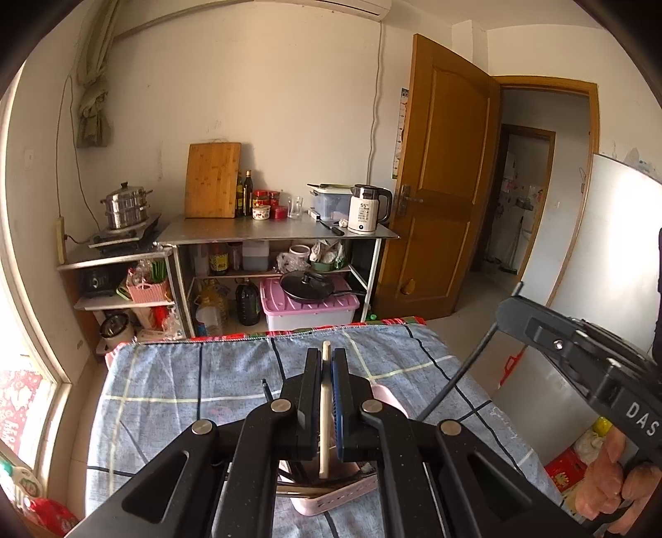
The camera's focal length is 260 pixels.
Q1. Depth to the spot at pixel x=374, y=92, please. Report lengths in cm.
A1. That's 125.5 centimeters.

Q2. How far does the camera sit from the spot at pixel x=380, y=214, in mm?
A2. Its depth is about 1265 millimeters.

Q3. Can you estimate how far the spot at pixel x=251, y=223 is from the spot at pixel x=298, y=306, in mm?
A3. It's about 503 millimeters.

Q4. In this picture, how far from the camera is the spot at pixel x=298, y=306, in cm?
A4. Looks like 134.4 centimeters.

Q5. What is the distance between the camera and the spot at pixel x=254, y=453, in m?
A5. It's about 0.058 meters away.

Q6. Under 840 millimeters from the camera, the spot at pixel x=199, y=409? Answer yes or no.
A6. yes

